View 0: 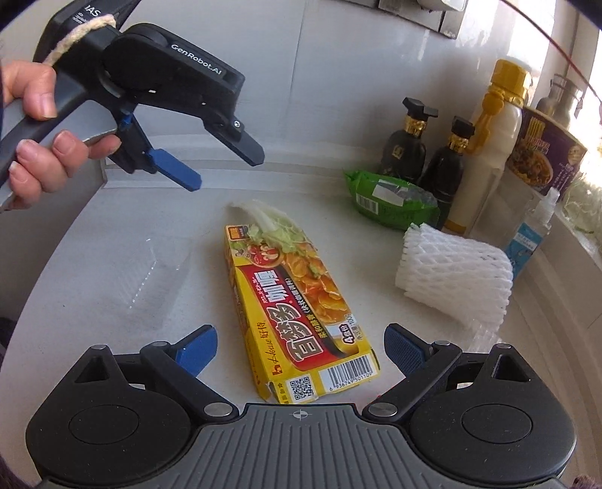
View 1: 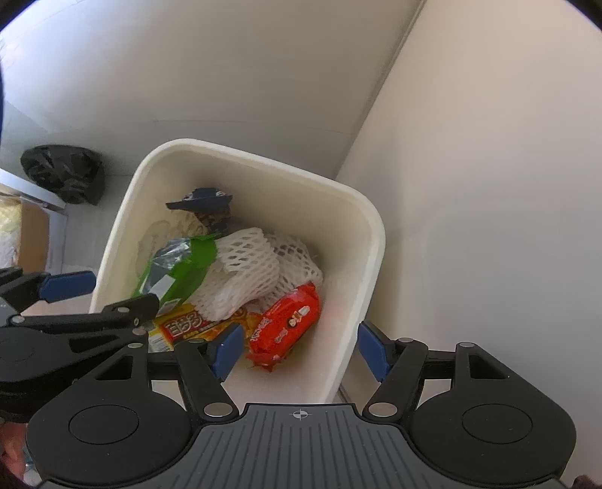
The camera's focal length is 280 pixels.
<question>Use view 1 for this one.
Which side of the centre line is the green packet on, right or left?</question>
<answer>left</answer>
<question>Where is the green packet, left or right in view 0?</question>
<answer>right</answer>
